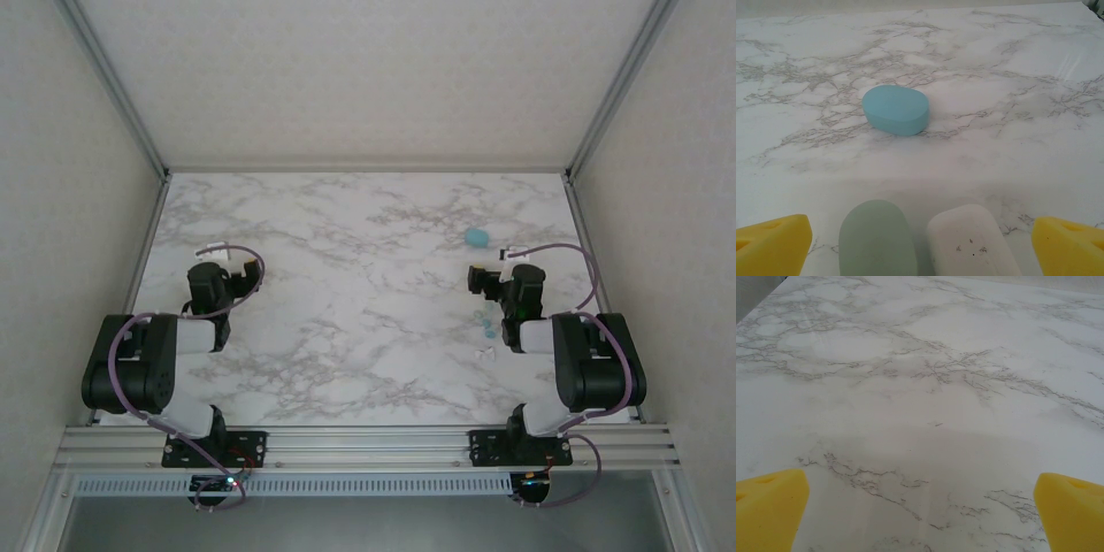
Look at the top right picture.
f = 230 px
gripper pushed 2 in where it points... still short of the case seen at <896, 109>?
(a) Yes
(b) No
a
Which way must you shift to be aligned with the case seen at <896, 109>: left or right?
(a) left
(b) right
a
